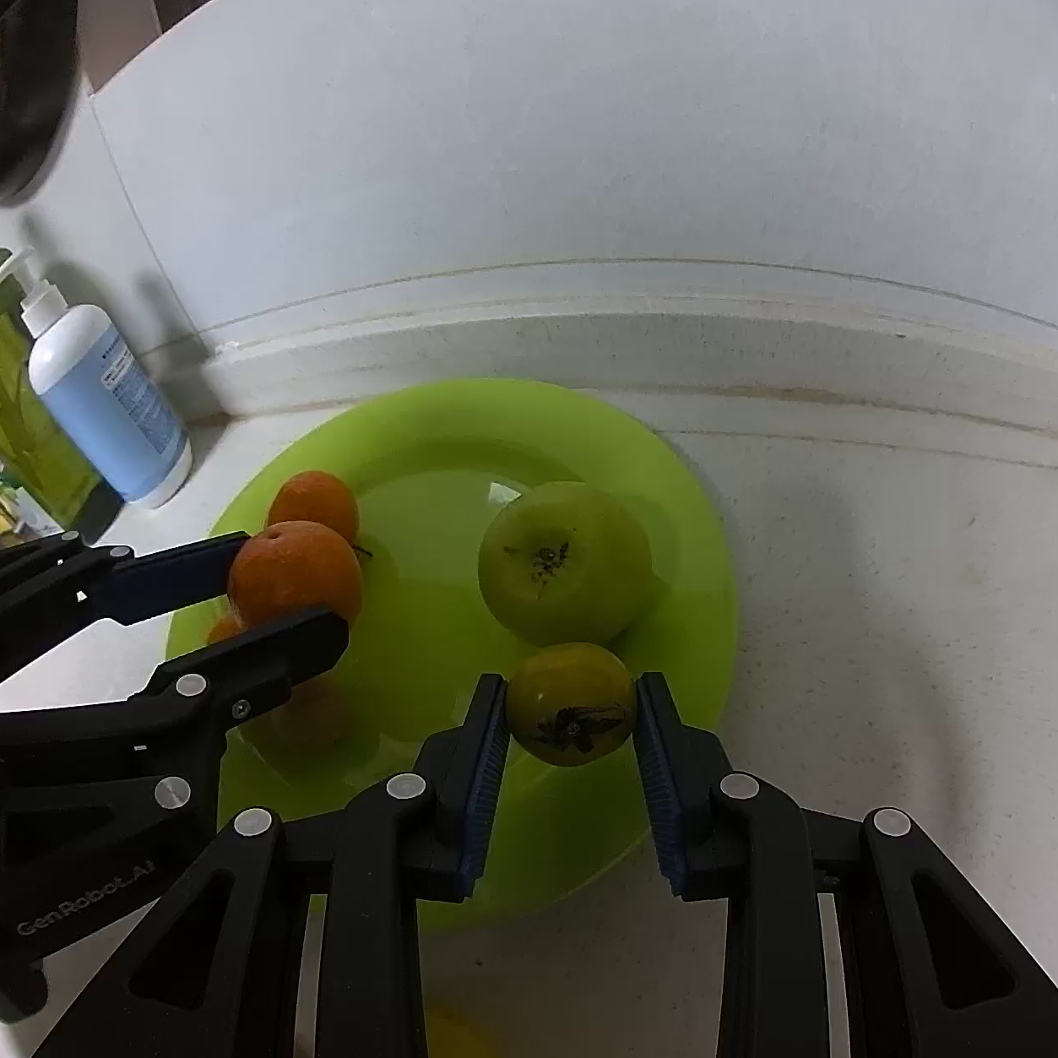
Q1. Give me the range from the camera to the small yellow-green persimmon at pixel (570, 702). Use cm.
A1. Approx. 11cm

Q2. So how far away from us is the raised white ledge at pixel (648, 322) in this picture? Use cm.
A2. Approx. 21cm

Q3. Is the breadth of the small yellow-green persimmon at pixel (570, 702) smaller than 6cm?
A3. Yep

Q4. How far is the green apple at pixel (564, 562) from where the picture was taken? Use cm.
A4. Approx. 14cm

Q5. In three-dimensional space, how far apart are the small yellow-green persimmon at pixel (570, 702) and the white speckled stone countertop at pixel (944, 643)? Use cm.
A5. Approx. 14cm

